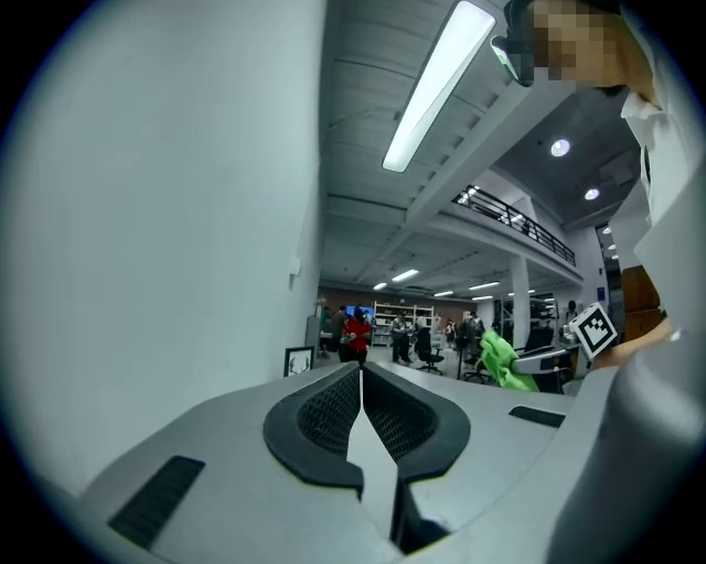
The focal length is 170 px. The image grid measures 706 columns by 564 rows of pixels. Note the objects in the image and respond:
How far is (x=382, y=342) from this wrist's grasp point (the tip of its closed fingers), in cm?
475.6

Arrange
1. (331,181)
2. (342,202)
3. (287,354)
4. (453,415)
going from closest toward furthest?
(453,415), (287,354), (331,181), (342,202)

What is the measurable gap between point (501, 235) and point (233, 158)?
361.8 centimetres

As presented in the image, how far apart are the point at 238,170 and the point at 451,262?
4.342 m

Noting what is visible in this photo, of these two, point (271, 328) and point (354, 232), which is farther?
point (354, 232)

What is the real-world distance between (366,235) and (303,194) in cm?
223.8

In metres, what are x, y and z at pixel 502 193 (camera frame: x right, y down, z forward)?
(2.851, -1.774, 2.443)

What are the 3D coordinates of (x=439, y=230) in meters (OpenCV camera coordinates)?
(1.172, -0.750, 2.202)

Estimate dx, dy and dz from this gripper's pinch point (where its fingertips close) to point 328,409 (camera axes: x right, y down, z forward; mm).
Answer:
(-23, 9, -39)

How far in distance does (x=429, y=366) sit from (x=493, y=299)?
9.725ft

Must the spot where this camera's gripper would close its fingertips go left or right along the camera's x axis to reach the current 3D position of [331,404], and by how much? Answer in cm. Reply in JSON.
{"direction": "left", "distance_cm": 2.1}

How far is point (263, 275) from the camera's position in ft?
1.798

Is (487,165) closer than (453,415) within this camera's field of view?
No

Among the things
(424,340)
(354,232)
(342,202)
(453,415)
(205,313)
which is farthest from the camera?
(424,340)

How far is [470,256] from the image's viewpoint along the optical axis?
128.96 inches

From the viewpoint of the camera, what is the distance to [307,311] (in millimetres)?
1775

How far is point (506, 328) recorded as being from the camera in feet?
9.162

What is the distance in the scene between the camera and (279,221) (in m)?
0.625

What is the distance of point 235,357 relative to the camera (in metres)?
0.381

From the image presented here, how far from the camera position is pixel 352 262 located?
4.334 metres

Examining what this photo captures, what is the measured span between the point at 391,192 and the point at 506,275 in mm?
4369

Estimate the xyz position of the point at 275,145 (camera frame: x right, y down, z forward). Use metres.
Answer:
(-0.266, -0.443, 0.416)

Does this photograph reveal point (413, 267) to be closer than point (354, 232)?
No

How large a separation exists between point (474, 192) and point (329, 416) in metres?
3.928

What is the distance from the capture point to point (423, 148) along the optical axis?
1216mm

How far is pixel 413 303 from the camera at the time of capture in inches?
189.24

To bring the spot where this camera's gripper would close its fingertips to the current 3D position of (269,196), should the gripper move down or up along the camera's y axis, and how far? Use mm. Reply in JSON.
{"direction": "up", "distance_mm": 345}
